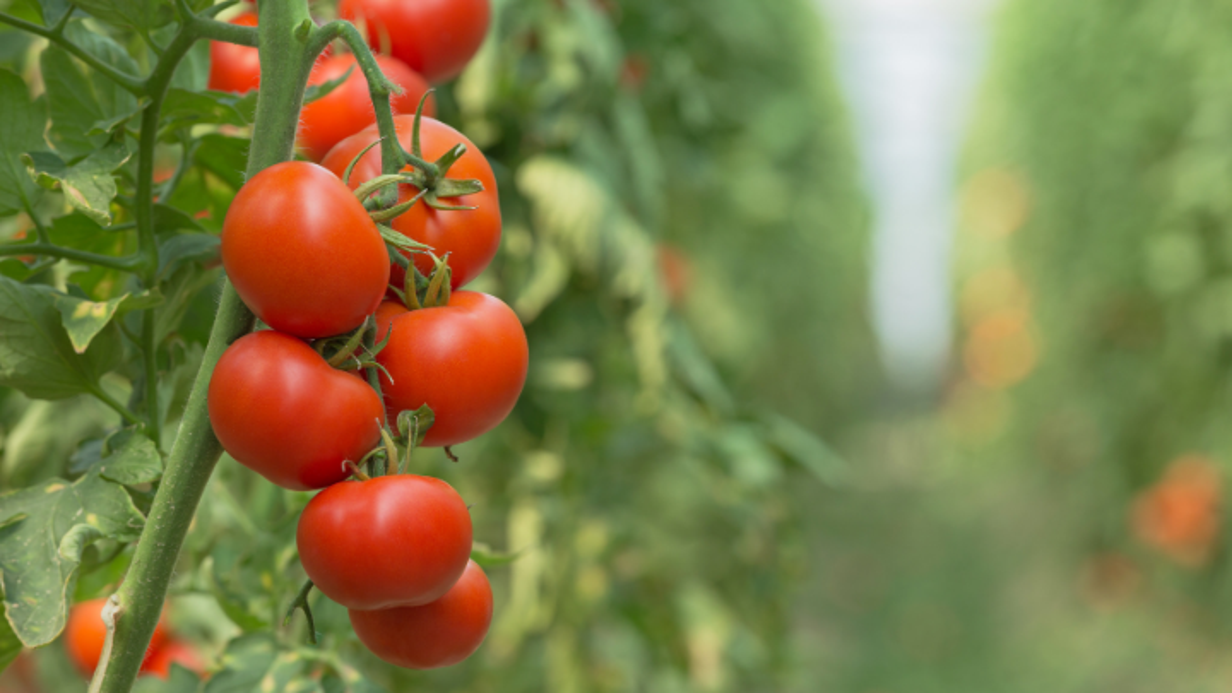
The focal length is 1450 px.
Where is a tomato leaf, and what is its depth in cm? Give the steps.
Position in the image: (84, 94)
Endpoints: (77, 158), (89, 31)
Size in pixels = √((89 − 77)² + (158 − 31)²) = 128 px
True size ≈ 5.5 cm
Depth = focal length × true size ÷ size in pixels = 1450 × 5.5 ÷ 128 = 62.3 cm
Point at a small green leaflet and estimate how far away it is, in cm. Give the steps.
Position in the image: (98, 313)
Endpoints: (64, 324), (161, 295)
Size in pixels = √((161 − 64)² + (324 − 295)²) = 101 px
True size ≈ 3.9 cm
Depth = focal length × true size ÷ size in pixels = 1450 × 3.9 ÷ 101 = 56.0 cm
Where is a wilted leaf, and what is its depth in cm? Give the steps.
Position in the image: (82, 178)
Endpoints: (26, 166), (115, 183)
Size in pixels = √((115 − 26)² + (183 − 166)²) = 91 px
True size ≈ 3.5 cm
Depth = focal length × true size ÷ size in pixels = 1450 × 3.5 ÷ 91 = 55.8 cm
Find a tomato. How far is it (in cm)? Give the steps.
Position in the image: (430, 221)
Endpoints: (368, 129), (491, 259)
Size in pixels = √((491 − 368)² + (259 − 129)²) = 179 px
True size ≈ 6.7 cm
Depth = focal length × true size ÷ size in pixels = 1450 × 6.7 ÷ 179 = 54.3 cm
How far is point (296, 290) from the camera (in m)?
0.49
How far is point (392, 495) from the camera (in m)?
0.51
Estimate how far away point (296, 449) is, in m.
0.50
